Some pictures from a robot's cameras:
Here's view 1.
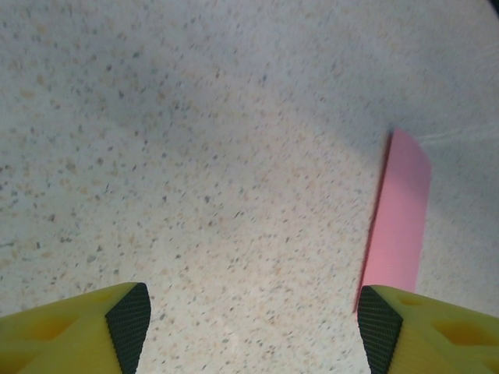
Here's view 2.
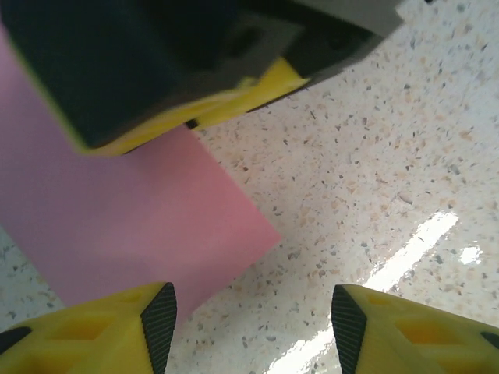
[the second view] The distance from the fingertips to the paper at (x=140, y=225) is 6.8 cm.
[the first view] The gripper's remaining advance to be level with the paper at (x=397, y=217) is 20.1 cm.
